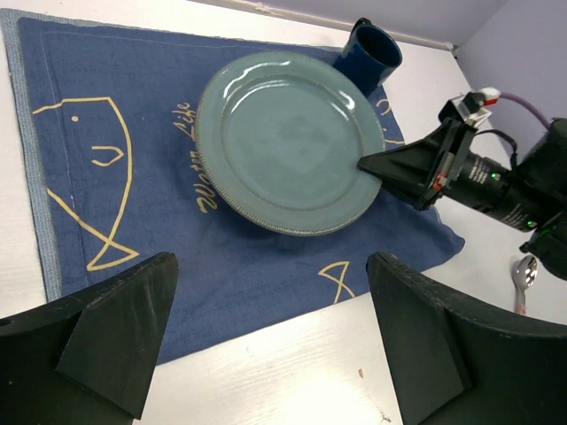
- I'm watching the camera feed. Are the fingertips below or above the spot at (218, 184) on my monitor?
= below
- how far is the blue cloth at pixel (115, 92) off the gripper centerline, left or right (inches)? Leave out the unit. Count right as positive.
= -7.6
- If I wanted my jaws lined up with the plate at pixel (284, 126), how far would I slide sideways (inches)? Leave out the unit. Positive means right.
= 0.2
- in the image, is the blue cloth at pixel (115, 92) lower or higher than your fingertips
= higher
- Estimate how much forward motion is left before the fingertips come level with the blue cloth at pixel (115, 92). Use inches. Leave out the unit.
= 11.3
